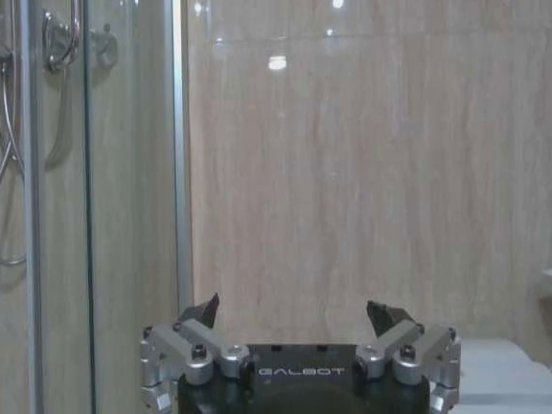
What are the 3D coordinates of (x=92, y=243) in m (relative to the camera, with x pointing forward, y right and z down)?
(0.513, -0.302, 0.046)

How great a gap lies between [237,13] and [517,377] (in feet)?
2.961

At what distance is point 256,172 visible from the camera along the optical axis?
86.2 centimetres

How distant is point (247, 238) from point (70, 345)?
1.519ft

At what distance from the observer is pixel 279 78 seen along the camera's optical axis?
85.7cm

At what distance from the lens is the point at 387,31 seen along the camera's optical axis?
2.755 feet

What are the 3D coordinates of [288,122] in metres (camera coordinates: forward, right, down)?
(0.856, 0.033, -0.174)

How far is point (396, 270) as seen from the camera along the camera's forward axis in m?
0.842

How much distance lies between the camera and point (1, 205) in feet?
2.888

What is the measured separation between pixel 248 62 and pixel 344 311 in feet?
1.892

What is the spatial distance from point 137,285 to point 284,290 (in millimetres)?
372

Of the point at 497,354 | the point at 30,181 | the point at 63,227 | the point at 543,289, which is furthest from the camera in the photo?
the point at 543,289

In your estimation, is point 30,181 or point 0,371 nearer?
point 30,181

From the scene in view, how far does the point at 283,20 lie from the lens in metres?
0.856

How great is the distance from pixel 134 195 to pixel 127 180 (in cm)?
3.3

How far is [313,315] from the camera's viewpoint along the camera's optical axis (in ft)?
2.781

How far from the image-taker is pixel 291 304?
85.0 cm

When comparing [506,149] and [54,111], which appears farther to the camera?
[506,149]

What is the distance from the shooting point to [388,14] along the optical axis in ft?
2.754

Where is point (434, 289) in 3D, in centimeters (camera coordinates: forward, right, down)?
(83.6, 42.9, 16.9)

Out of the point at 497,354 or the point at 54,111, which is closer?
the point at 54,111

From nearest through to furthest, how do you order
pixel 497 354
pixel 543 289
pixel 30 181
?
1. pixel 30 181
2. pixel 497 354
3. pixel 543 289

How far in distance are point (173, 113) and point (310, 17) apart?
418 millimetres
